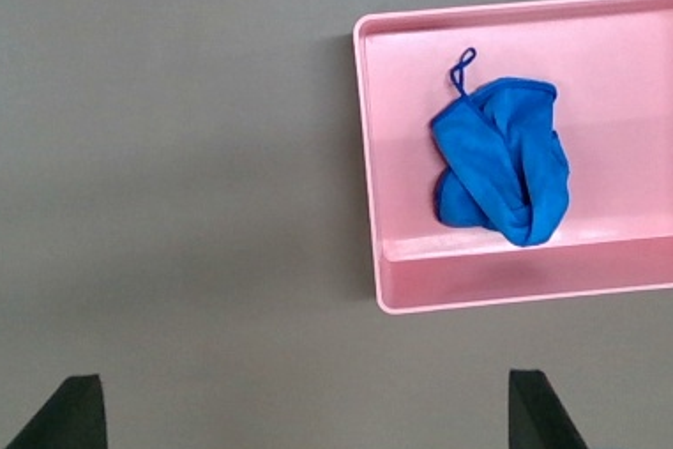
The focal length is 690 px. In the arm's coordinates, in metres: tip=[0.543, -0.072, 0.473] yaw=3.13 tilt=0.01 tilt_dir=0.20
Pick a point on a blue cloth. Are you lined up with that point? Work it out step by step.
Blue cloth: pixel (502, 184)
Going straight down, the gripper lands at: (341, 139)
Gap right in the picture ≈ 0.137 m
Gap up in the picture ≈ -0.034 m
Picture right, in the arm's axes = (cos(yaw), sin(yaw)) = (cos(3.13), sin(3.13)) = (-1.000, 0.012)
Picture up, in the arm's axes = (-sin(yaw), cos(yaw)) = (-0.012, -1.000)
Move = gap right × picture right + gap up × picture up = 0.137 × (-1.000, 0.012) + (-0.034) × (-0.012, -1.000) = (-0.137, 0.036) m
New position = tip + move = (0.543, -0.072) + (-0.137, 0.036) = (0.406, -0.036) m
Length of the move = √((-0.137)² + 0.036²) = 0.142 m
Lined up (within 0.02 m)? 0.142 ≥ 0.02, so no
